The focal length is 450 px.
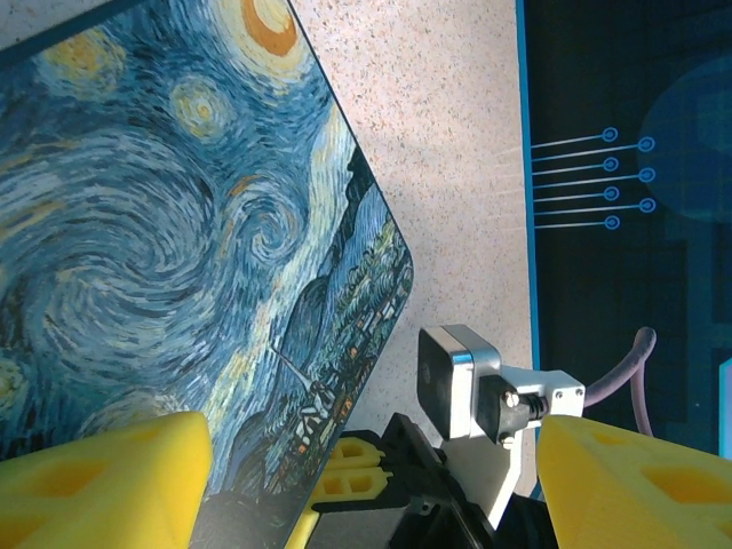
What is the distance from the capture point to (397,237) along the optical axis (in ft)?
0.579

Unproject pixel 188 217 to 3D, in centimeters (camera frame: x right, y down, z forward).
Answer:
(-4.1, -1.3, 10.2)

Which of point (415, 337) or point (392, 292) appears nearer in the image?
point (392, 292)

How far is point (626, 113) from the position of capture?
549 mm

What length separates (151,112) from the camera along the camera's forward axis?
0.311 feet

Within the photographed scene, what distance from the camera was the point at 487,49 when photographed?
0.464m

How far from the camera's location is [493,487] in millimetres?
189

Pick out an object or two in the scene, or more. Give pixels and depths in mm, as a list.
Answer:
- blue-and-yellow swirl box [170,230]: 99 mm

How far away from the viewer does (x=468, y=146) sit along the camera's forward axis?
0.419 m

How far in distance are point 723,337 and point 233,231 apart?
0.621 meters

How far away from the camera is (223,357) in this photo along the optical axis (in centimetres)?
11.0

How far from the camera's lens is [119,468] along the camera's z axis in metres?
0.067

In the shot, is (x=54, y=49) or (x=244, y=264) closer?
(x=54, y=49)

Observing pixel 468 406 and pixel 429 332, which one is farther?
pixel 429 332

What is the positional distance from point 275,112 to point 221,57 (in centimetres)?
2.0

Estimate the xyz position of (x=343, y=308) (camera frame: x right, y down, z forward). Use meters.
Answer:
(-0.007, 0.011, 0.149)

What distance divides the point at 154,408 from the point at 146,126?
6.1 centimetres

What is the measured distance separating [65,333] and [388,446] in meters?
0.165
